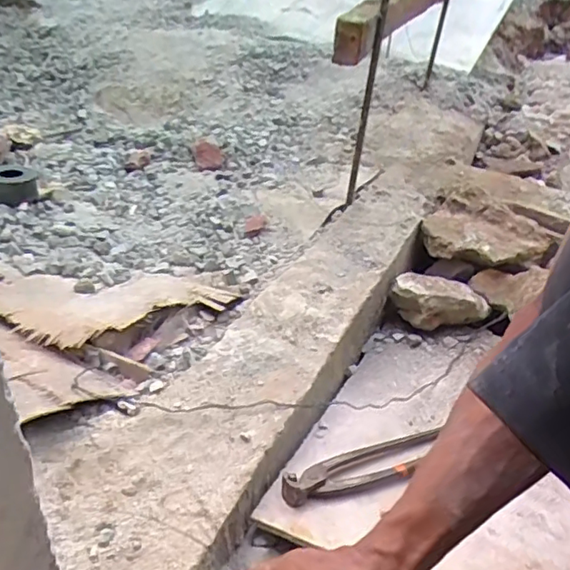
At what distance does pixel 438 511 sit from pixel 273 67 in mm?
1210

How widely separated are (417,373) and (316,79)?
2.720 feet

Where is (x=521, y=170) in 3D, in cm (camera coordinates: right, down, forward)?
(52.0, -25.2, 125.8)

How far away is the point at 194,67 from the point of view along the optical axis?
4.286ft

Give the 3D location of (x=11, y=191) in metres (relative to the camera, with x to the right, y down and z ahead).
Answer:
(-0.446, -0.153, 0.932)

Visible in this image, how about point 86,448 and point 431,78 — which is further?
point 431,78

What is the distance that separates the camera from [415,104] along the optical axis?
51.81 inches

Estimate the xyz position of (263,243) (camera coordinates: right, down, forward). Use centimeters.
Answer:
(-3.5, -6.6, 92.3)

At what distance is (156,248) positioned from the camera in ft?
3.009

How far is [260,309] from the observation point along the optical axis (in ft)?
2.471

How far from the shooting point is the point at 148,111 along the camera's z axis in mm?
1281

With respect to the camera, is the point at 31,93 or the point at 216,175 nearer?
the point at 216,175

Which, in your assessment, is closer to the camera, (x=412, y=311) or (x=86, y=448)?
(x=86, y=448)

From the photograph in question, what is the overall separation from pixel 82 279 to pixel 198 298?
0.546ft

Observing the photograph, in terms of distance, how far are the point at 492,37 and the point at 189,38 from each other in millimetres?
854

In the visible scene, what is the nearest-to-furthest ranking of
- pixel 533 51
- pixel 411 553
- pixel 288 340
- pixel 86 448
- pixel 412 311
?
1. pixel 411 553
2. pixel 86 448
3. pixel 288 340
4. pixel 412 311
5. pixel 533 51

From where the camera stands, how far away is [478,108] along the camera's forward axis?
134.6 centimetres

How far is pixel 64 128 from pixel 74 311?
0.700 meters

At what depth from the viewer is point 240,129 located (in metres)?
1.241

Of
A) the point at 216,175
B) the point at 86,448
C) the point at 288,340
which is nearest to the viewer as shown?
the point at 86,448

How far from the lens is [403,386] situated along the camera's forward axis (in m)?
0.778

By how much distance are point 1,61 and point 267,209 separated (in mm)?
849

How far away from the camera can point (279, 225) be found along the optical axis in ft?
3.183
